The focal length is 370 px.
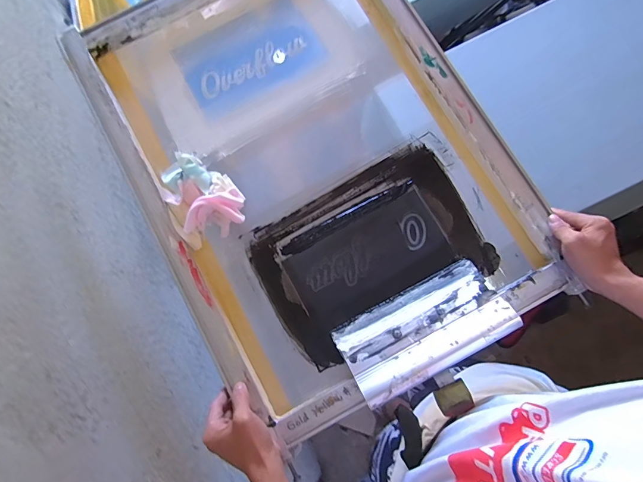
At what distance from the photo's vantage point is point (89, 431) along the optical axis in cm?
48.5

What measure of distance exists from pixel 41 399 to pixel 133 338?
230 mm

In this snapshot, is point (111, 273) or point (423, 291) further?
point (111, 273)

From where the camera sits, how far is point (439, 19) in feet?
5.02

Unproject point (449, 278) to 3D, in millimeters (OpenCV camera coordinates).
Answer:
(190, 55, 531)

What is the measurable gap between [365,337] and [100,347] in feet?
1.39

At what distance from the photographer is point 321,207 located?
1.893 ft

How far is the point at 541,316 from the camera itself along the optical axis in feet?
3.90

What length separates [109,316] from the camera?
0.65 meters

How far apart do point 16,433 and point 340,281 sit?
420mm

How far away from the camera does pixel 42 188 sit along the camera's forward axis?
64.8cm

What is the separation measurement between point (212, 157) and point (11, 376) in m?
0.39

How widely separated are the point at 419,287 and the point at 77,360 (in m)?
0.51

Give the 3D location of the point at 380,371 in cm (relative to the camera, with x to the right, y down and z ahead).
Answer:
(7.9, 17.3, 47.7)

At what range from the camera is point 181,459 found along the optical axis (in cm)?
63.5

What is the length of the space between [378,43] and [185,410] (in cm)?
76.7

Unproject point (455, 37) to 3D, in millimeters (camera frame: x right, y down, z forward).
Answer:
(569, -855, 1560)

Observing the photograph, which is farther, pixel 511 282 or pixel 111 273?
pixel 111 273

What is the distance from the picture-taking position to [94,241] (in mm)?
710

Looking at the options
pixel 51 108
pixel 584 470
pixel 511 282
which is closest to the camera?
pixel 584 470

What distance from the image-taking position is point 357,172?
58.2 centimetres

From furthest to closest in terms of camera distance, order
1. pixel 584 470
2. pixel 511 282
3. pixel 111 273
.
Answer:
pixel 111 273 → pixel 511 282 → pixel 584 470

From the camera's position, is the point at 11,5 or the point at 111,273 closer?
the point at 111,273
